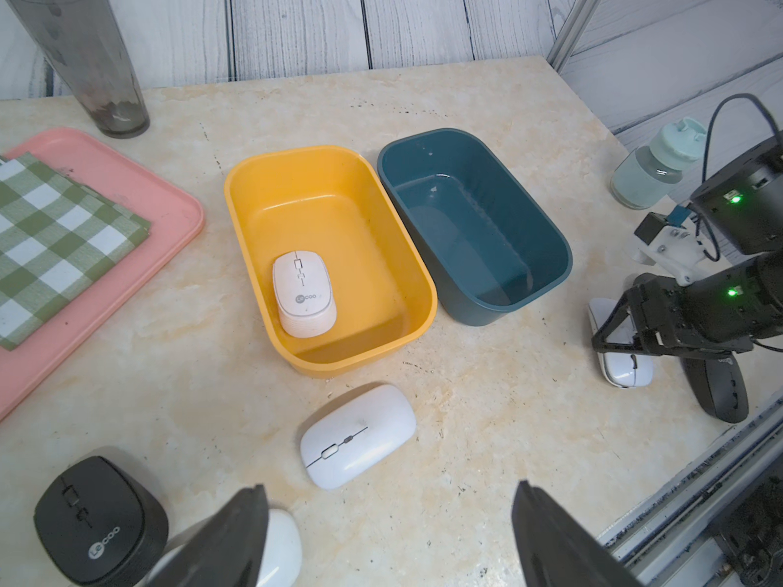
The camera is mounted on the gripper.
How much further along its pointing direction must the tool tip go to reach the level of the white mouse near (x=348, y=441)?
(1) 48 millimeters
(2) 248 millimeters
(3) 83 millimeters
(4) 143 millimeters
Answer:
4
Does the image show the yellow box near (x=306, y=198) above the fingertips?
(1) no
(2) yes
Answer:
2
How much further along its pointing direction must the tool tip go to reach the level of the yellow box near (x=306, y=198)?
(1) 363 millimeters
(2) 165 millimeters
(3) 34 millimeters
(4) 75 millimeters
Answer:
1
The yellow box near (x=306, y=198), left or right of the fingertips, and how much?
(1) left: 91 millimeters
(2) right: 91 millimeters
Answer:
1
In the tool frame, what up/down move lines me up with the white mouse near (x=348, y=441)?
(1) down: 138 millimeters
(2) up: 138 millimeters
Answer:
1
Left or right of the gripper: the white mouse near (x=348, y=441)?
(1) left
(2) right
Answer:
1
